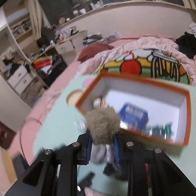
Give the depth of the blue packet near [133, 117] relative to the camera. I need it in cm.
Relative to the camera, the blue packet near [133, 117] sits at a depth of 19.5 centimeters.

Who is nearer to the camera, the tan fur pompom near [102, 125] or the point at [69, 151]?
Between the tan fur pompom near [102, 125] and the point at [69, 151], the one that comes first in depth is the point at [69, 151].

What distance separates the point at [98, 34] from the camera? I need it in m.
Looking through the camera, the point at [98, 34] is about 1.190 meters away.

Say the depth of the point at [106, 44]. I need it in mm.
The camera is separated from the point at [106, 44] by 959 millimeters.

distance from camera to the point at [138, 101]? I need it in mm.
Looking through the camera, the point at [138, 101] is about 244 millimeters away.

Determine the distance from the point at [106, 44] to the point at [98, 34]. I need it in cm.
From the point at [106, 44] to the point at [98, 34] it is 42.5 centimeters.

